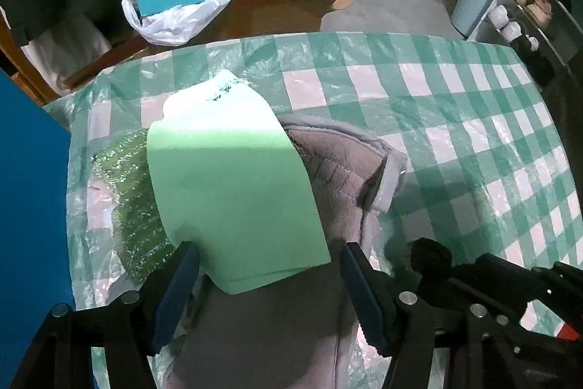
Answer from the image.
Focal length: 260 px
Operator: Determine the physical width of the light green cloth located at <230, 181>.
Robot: Roughly 6.9cm
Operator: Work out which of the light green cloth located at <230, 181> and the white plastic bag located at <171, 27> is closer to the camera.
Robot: The light green cloth
